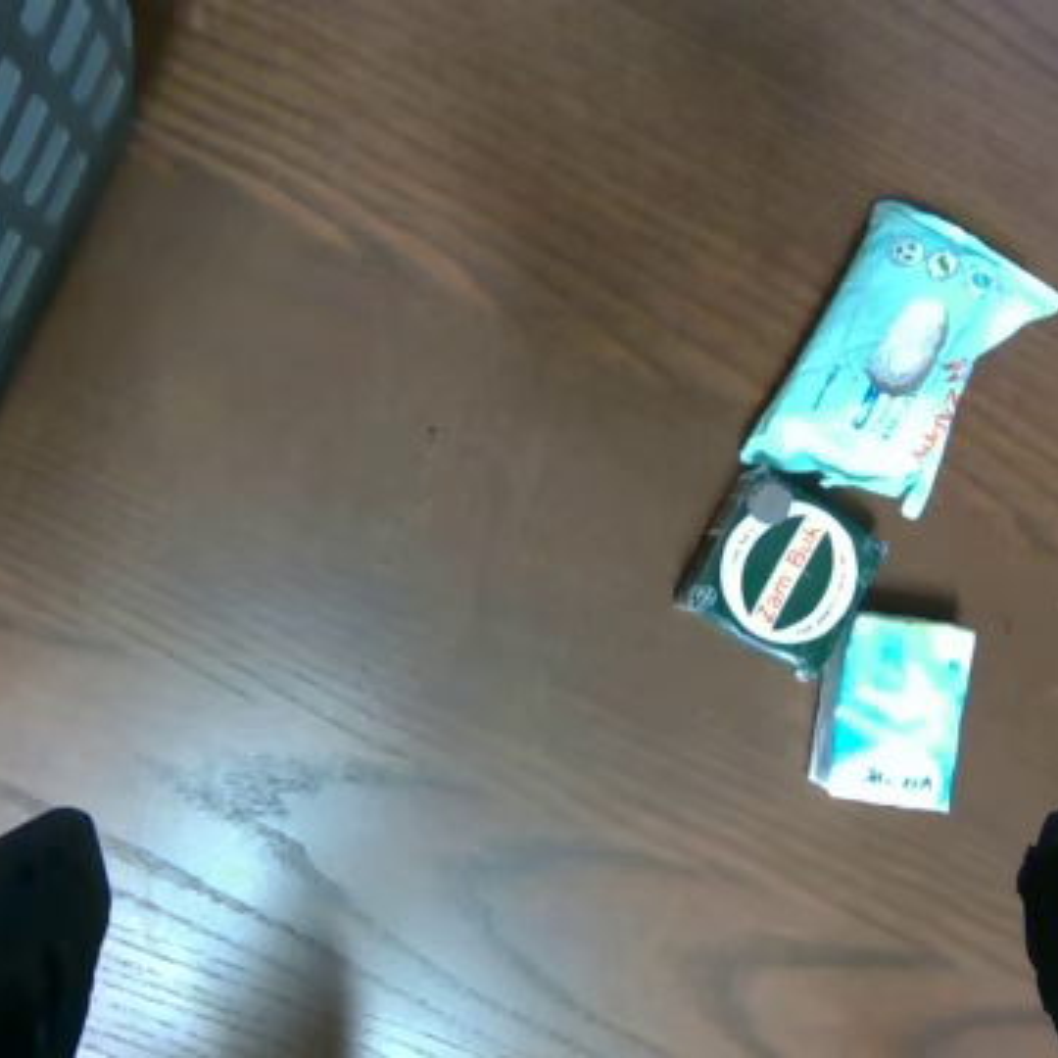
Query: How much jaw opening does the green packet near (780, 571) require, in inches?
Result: about 2.6 in
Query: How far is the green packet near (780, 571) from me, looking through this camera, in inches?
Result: about 14.9 in
